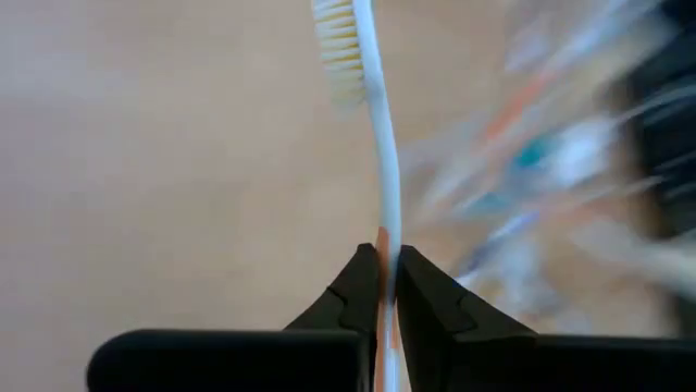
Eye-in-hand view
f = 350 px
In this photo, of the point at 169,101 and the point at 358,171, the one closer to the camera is the point at 169,101.
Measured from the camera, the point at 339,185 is twenty-three centimetres away.
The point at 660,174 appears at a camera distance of fifty-two centimetres.
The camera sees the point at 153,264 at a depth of seventeen centimetres.
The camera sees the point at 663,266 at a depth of fifty-two centimetres.
